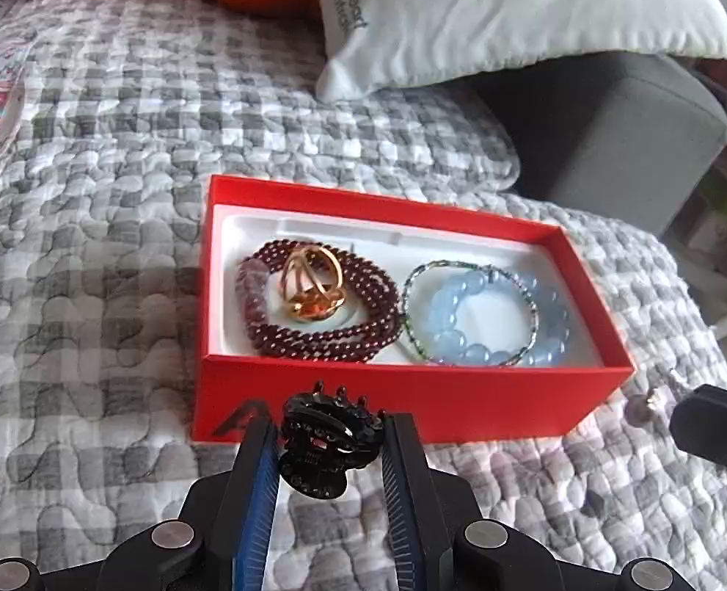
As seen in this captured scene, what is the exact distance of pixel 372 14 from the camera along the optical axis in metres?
0.398

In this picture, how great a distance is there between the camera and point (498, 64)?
1.401 ft

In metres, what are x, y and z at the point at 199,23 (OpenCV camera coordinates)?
(-0.171, -0.286, 0.501)

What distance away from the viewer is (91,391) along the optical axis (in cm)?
19.4

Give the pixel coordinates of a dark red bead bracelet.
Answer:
(321, 332)

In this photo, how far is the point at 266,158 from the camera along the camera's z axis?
34.2 cm

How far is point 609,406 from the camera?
0.918 ft

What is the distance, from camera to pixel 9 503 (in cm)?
15.2

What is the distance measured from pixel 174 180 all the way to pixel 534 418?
0.762ft

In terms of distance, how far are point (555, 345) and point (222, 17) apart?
50.7 cm

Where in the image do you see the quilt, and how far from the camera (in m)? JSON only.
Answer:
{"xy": [78, 303], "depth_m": 0.220}

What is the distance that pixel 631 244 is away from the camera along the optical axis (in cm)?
41.9

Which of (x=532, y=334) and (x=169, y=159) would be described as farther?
(x=169, y=159)

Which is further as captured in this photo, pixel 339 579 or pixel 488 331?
pixel 488 331

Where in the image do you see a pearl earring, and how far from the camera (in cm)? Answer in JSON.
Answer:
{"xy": [645, 407], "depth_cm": 28.8}

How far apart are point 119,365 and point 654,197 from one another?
0.500m

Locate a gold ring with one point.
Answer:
(309,285)

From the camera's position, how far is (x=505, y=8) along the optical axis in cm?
38.7

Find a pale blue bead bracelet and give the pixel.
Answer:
(481, 332)

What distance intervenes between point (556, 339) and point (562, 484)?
6.9cm

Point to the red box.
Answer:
(408, 407)

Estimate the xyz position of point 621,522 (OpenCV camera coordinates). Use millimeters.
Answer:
(127, 111, 227)

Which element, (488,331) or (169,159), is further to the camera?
(169,159)
